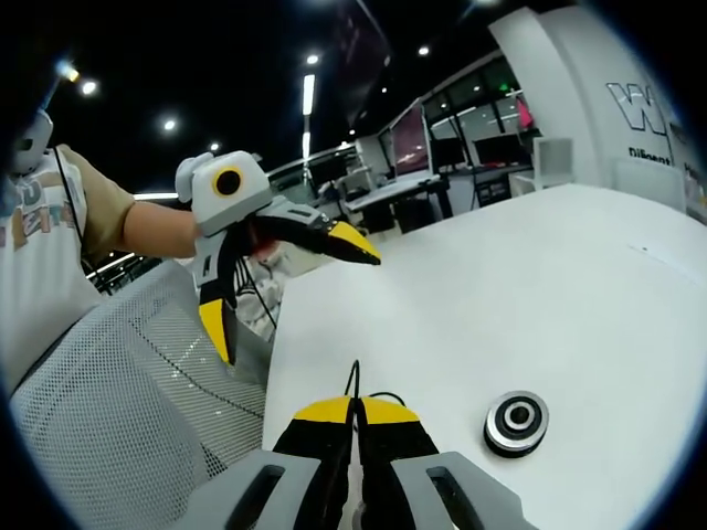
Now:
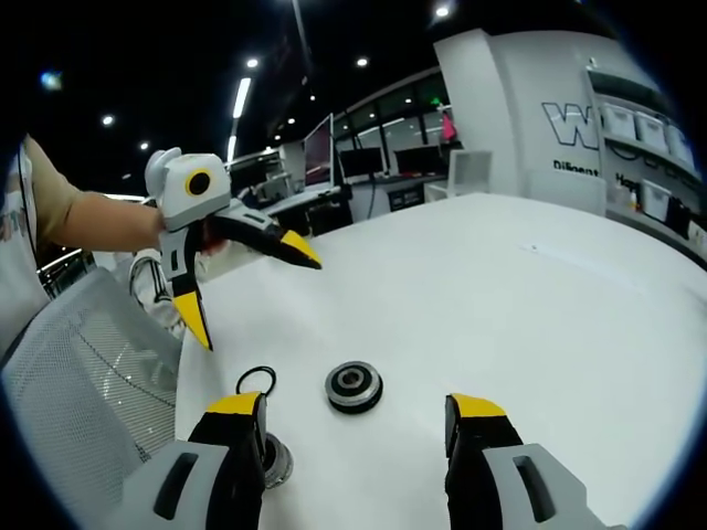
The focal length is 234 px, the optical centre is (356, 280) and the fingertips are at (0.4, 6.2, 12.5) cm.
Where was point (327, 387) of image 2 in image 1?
[486, 418]
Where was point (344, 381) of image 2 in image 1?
[511, 416]
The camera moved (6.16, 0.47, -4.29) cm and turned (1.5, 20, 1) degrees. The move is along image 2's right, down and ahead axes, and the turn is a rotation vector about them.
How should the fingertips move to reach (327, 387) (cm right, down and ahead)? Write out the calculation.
Match in image 1: (486, 418)
Lens distortion: too large to triangulate
Depth by eye ≈ 16.4 cm
Right of the camera ≈ -2.2 cm
Down from the camera ≈ 8.1 cm
Offset = (right, down, depth) - fingertips = (-2.2, 8.1, 16.4) - (0.4, 6.2, 12.5) = (-2.6, 1.9, 3.9) cm
Is that point where the fingertips would close? no
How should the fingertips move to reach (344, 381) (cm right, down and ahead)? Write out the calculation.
Match in image 1: (511, 416)
Lens distortion: too large to triangulate
Depth by eye ≈ 16.6 cm
Right of the camera ≈ -1.0 cm
Down from the camera ≈ 7.6 cm
Offset = (right, down, depth) - fingertips = (-1.0, 7.6, 16.6) - (0.4, 6.2, 12.5) = (-1.4, 1.4, 4.1) cm
Is that point where the fingertips would close? no
